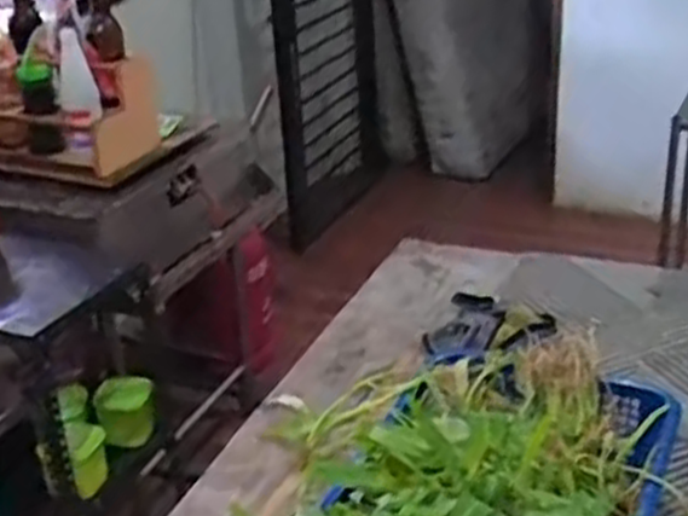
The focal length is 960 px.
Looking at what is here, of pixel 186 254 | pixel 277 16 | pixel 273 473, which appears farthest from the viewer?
pixel 277 16

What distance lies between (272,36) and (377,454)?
2.240 m

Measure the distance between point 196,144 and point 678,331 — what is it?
108.7 centimetres

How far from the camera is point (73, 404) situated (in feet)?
5.614

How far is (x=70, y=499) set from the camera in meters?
1.692

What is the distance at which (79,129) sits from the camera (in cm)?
180.3

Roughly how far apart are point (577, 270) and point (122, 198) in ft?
3.713

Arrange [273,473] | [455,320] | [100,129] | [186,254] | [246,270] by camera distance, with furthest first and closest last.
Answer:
[246,270], [186,254], [100,129], [455,320], [273,473]

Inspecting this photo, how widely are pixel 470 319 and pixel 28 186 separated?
41.47 inches

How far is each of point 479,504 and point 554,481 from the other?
145mm

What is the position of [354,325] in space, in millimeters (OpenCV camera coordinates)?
(14, 86, 1221)

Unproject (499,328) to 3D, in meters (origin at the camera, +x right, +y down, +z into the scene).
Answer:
(0.180, 0.081, 1.103)

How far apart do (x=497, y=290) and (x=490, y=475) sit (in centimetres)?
62.6

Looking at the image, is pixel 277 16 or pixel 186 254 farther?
pixel 277 16

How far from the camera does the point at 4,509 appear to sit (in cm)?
164.2

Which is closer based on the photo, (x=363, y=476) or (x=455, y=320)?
(x=363, y=476)

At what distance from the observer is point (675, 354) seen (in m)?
1.129

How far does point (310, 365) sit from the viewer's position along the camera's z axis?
1160 millimetres

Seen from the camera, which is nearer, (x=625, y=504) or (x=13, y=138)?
(x=625, y=504)

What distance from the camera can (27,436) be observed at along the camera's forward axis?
63.13 inches

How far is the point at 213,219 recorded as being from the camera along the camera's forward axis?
1.957 meters

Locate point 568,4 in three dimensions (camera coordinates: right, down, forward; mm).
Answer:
(655, -741, 2764)

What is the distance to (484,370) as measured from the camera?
3.097 feet
